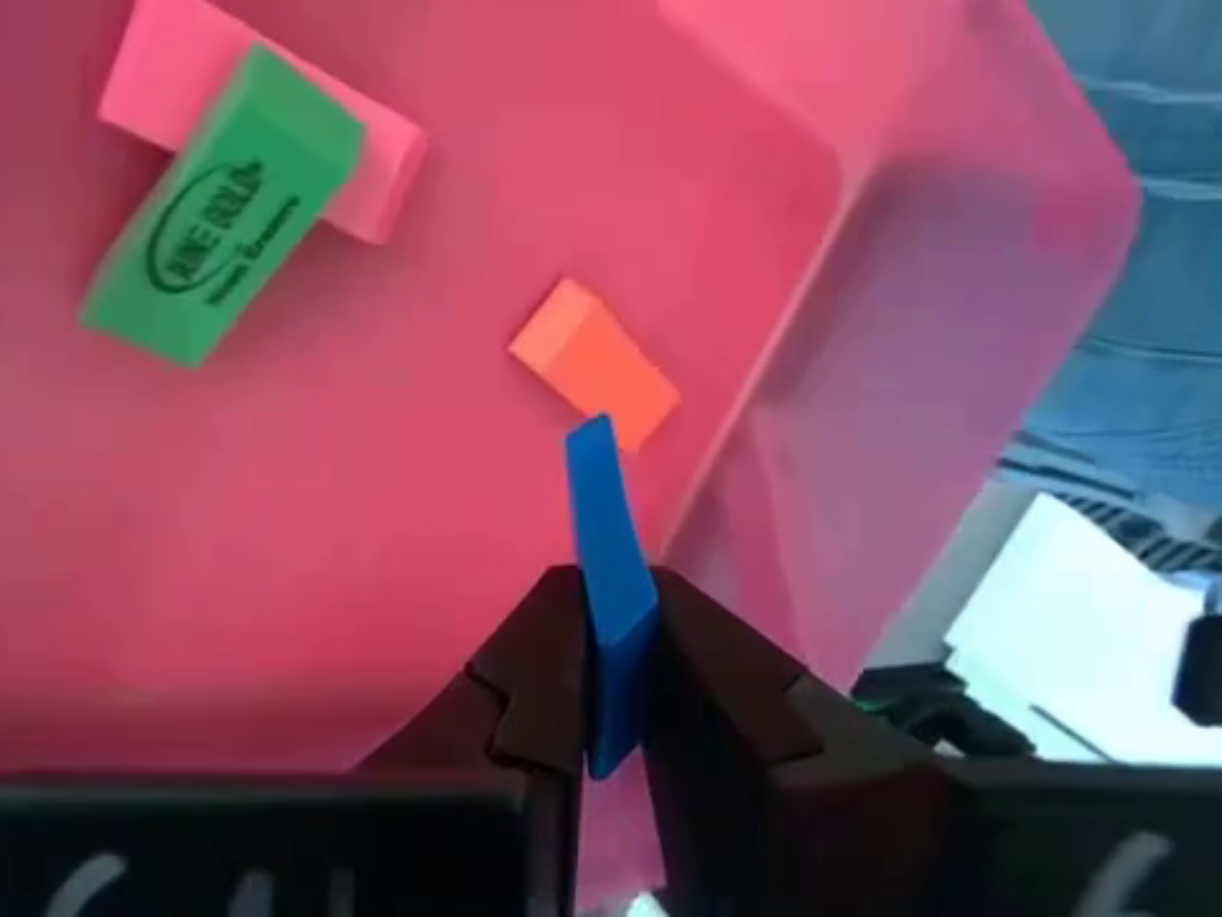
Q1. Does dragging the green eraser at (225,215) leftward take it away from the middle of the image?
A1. yes

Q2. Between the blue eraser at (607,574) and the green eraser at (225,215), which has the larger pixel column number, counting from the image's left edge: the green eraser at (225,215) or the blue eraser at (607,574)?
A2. the blue eraser

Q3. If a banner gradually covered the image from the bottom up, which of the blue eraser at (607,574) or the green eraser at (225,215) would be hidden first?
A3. the blue eraser

